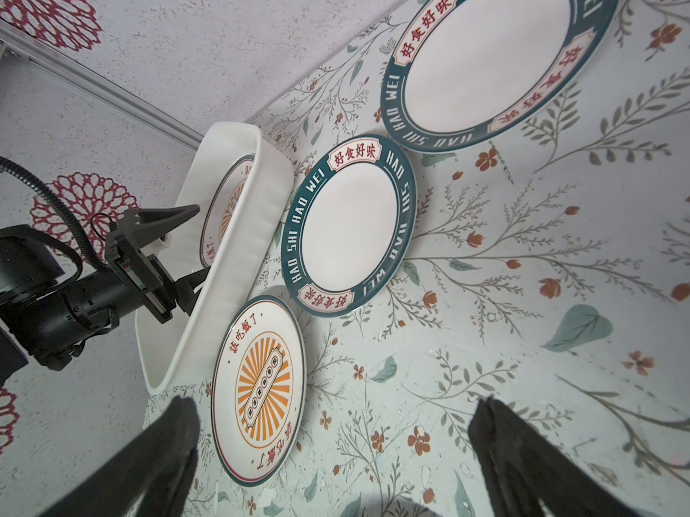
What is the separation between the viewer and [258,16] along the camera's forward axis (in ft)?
1.382

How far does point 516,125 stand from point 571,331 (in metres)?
0.139

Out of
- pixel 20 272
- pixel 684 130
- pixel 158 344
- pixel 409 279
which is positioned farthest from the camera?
pixel 158 344

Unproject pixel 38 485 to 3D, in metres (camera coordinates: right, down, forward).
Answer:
(-0.515, 0.357, 0.488)

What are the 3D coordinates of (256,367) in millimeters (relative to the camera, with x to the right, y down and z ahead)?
(-105, 121, 345)

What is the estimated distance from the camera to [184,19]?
436 mm

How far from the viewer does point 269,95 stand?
1.827ft

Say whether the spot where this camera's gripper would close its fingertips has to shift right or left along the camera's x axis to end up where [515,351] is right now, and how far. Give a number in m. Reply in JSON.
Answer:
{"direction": "right", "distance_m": 0.107}

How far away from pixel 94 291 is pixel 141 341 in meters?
0.178

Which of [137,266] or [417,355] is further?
[137,266]

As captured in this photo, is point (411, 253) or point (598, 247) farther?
point (411, 253)

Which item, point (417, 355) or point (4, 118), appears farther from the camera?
point (4, 118)

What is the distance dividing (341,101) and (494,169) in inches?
9.20

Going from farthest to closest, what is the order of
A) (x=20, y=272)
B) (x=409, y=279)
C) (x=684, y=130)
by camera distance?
1. (x=20, y=272)
2. (x=409, y=279)
3. (x=684, y=130)

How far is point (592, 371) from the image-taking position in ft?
0.513

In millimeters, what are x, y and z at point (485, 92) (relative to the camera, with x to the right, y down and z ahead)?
(113, -125, 231)

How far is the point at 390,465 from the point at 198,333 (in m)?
0.262

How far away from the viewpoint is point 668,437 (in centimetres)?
13.5

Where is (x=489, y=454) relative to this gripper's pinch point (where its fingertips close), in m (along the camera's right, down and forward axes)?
(0.046, 0.008, -0.006)

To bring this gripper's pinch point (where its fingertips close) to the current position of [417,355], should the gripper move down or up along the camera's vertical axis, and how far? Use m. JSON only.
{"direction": "down", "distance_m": 0.021}

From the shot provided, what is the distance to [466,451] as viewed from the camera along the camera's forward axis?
0.186 metres

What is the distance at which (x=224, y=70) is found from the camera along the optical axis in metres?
0.514

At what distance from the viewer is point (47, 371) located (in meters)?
0.502

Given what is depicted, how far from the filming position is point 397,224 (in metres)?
0.253

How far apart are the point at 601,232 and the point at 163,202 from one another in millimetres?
759

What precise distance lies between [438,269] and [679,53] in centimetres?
17.7

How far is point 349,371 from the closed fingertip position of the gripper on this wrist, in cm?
17.2
